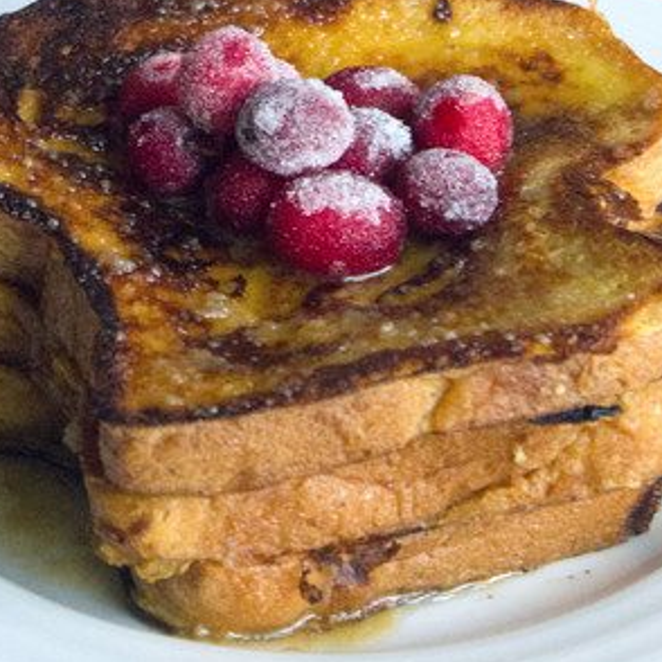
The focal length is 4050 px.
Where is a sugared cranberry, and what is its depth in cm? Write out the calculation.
Location: (336, 226)
Edge pixels: (266, 219), (404, 230)
Span in pixels = √((404 - 266)² + (230 - 219)²) = 138 px
Real span ≈ 2.0 cm
Depth = focal length · real span / span in pixels = 4050 · 2.0 / 138 = 58.7 cm
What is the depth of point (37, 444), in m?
0.595
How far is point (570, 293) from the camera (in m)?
0.569
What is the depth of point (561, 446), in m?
0.568
